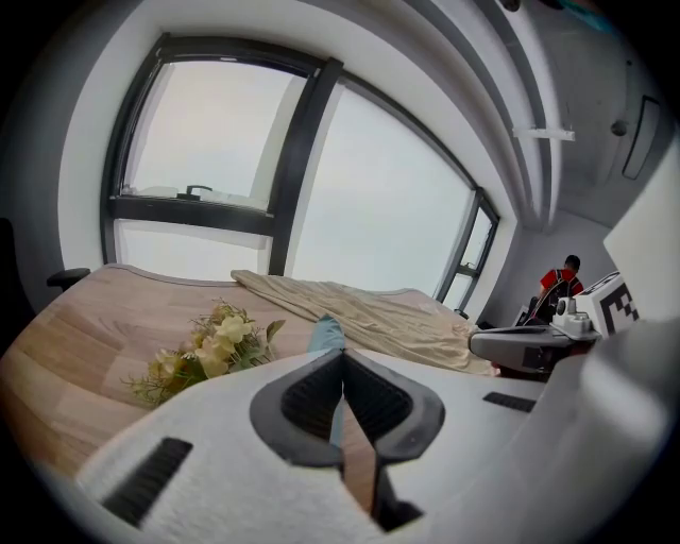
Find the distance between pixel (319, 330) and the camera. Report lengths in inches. Depth: 10.2 inches.
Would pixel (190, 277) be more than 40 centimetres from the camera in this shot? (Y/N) Y.
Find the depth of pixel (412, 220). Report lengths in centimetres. Roughly 110.3 centimetres.
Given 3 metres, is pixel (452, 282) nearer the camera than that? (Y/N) Y.
